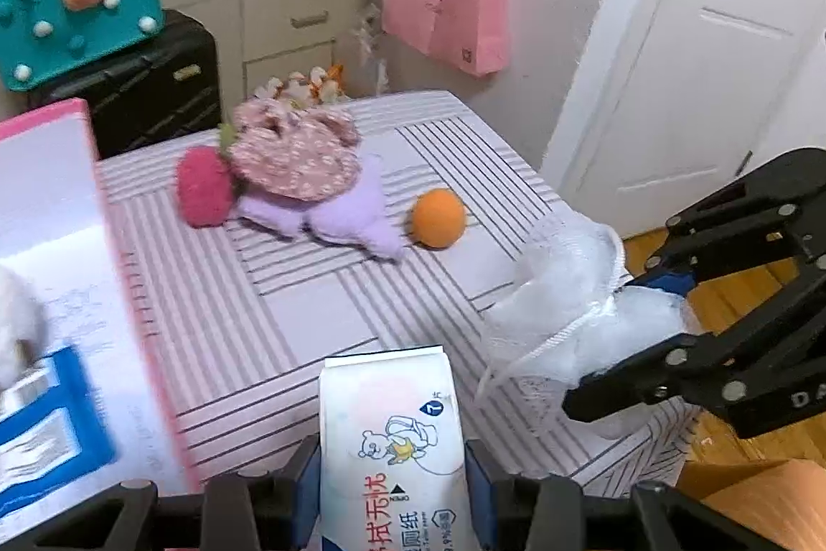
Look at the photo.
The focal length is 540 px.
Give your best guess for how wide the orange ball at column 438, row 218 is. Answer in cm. 4.1 centimeters.
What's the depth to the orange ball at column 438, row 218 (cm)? 36.6 centimeters.
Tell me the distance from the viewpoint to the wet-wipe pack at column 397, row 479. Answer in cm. 14.4 centimeters.
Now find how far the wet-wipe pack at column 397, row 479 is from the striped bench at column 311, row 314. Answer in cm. 20.9 centimeters.
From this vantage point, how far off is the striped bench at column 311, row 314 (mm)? 340 millimeters.
